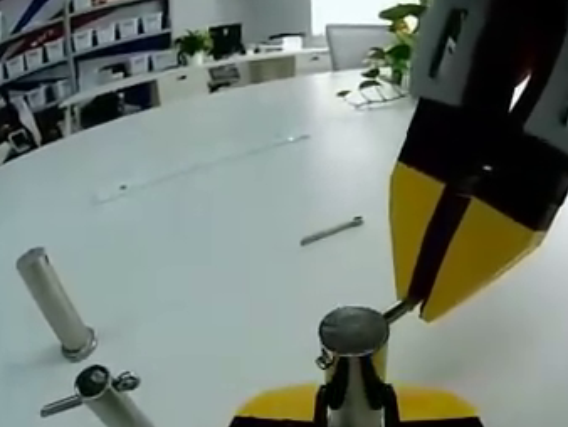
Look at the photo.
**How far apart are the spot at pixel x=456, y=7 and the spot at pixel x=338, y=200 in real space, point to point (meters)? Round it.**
0.22

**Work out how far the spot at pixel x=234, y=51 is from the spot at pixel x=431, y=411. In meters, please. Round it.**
3.88

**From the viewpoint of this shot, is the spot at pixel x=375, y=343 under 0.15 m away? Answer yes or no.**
Yes.

